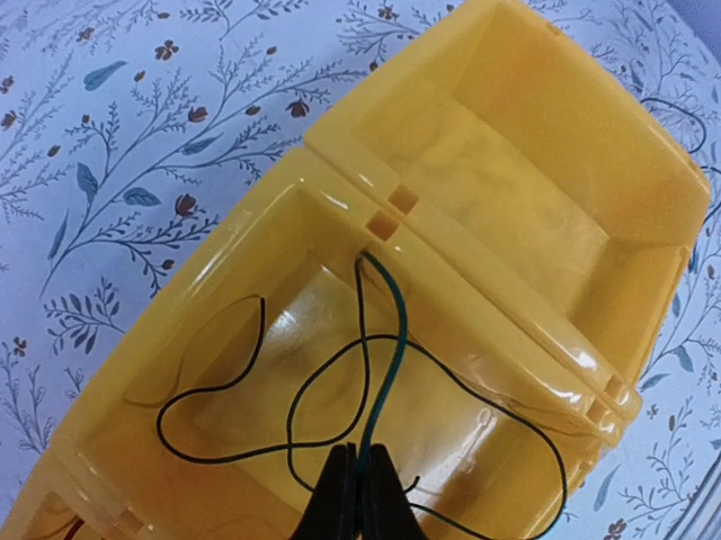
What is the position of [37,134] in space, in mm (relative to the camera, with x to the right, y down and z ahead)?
(-202, -83, 176)

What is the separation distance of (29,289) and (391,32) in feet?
0.862

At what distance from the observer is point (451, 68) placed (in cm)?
14.6

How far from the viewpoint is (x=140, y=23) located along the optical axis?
197 millimetres

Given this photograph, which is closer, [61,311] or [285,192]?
[285,192]

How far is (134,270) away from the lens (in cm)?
16.8

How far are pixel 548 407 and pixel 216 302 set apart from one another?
0.110 meters

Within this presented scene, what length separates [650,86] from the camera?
9.13 inches

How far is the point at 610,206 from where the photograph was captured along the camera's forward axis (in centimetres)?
17.3

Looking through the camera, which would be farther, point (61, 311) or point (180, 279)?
point (61, 311)

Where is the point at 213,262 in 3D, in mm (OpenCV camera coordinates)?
(-38, -1, 96)

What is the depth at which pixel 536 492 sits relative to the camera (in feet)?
0.438

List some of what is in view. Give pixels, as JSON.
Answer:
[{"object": "thin green wire", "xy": [401, 339]}]

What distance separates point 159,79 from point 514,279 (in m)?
0.216

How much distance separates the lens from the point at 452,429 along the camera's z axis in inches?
6.56

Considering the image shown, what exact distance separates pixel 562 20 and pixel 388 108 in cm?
23.6

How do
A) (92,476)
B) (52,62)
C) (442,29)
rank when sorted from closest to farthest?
(92,476), (442,29), (52,62)

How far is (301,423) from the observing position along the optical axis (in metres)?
0.161
